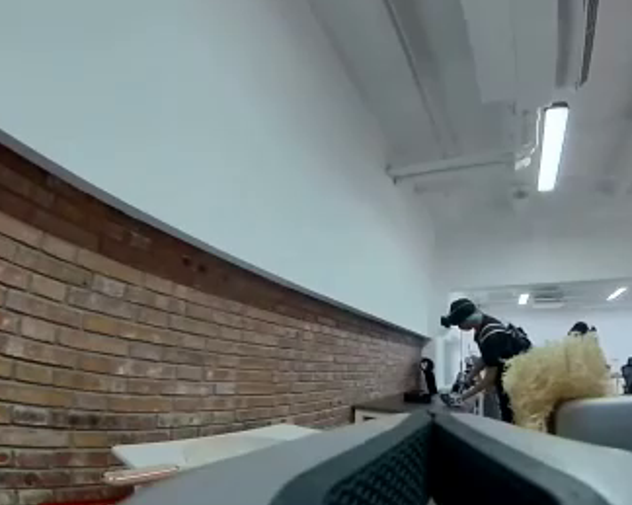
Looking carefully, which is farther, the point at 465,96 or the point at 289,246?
the point at 465,96

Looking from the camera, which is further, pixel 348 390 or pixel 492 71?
pixel 348 390

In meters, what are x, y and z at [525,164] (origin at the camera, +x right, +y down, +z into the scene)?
(1.766, -0.824, 2.077)

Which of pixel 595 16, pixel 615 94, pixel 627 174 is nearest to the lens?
pixel 595 16

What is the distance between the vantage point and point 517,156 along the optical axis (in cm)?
201.2

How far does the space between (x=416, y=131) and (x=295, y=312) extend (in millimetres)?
2055

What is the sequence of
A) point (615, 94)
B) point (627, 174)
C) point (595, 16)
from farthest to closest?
point (627, 174) → point (615, 94) → point (595, 16)

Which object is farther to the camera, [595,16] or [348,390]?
[348,390]

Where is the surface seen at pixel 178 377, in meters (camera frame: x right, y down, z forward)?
(-0.539, 0.451, 1.099)

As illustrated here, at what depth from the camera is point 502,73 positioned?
1.438 metres

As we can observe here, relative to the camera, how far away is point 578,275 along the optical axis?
2.627 meters

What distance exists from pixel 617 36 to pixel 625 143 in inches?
58.17

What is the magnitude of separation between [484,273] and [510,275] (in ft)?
1.115

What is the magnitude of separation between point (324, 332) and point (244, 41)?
5.394 feet

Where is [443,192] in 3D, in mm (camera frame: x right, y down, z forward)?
(1538, -782, 3385)

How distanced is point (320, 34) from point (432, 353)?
3.546 meters

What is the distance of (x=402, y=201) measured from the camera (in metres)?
2.977

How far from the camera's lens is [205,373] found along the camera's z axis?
1.194 metres

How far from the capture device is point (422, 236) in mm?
3434

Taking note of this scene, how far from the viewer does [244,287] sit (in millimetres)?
1430

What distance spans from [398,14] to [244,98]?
1326mm

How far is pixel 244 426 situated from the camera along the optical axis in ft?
4.228

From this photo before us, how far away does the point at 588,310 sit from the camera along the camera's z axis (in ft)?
10.490
